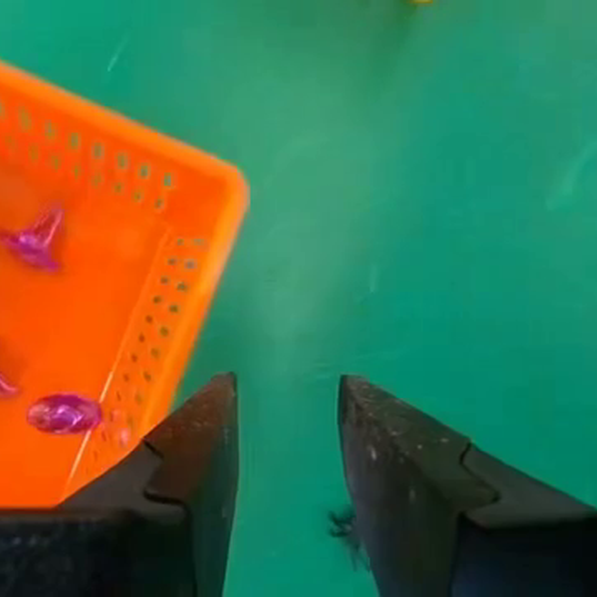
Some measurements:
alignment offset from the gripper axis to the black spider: right 2.9 centimeters; down 10.6 centimeters
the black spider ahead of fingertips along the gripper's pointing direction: 7.6 centimeters
